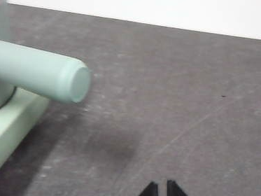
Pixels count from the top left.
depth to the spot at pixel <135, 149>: 33.1 cm.
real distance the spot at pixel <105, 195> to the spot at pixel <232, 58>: 40.5 cm.
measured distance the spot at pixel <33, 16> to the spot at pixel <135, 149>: 46.3 cm.
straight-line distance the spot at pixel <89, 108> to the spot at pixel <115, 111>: 3.3 cm.
